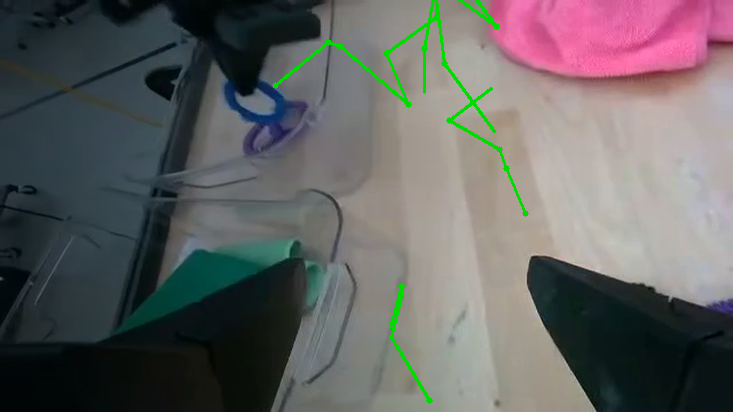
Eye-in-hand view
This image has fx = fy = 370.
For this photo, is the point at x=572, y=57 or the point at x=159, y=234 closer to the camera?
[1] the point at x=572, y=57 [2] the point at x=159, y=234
1

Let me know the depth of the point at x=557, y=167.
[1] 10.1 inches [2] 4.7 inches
1

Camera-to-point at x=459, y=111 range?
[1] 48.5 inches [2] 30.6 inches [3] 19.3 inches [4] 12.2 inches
4

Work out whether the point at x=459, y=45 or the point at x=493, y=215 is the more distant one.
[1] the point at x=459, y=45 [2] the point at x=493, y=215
1

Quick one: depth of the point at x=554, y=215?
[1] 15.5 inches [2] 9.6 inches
2

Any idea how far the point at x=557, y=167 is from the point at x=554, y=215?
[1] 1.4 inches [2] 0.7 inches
1

